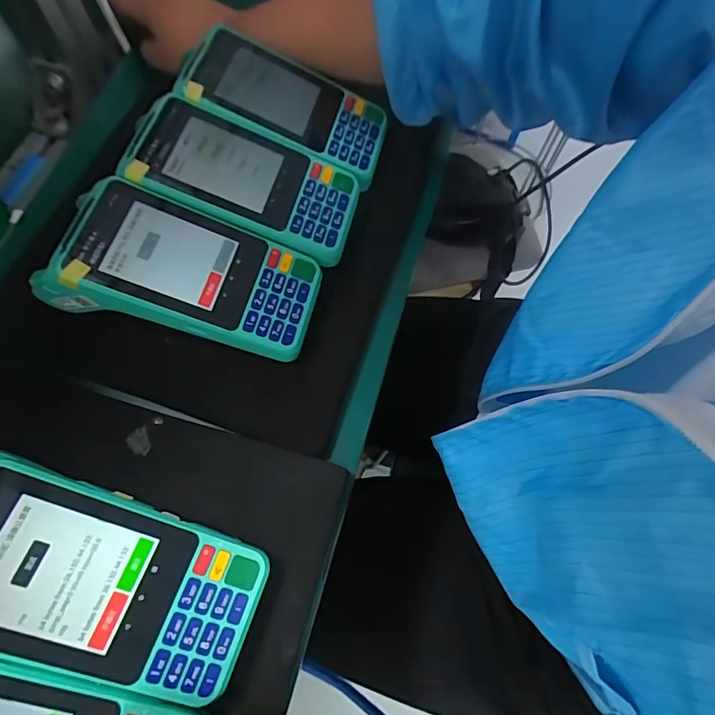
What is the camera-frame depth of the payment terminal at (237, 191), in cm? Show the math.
Opposite edges: (137, 132), (350, 226)
Physical size across the line of sight ≈ 16.4 cm
Size in pixels = √((350 - 137)² + (226 - 132)²) = 233 px
Focal length ≈ 450 px
Distance = focal length × physical size / size in pixels = 450 × 16.4 / 233 = 31.7 cm
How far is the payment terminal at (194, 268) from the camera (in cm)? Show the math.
Opposite edges: (64, 235), (311, 317)
Physical size across the line of sight ≈ 17.0 cm
Size in pixels = √((311 - 64)² + (317 - 235)²) = 260 px
Distance = focal length × physical size / size in pixels = 450 × 17.0 / 260 = 29.4 cm
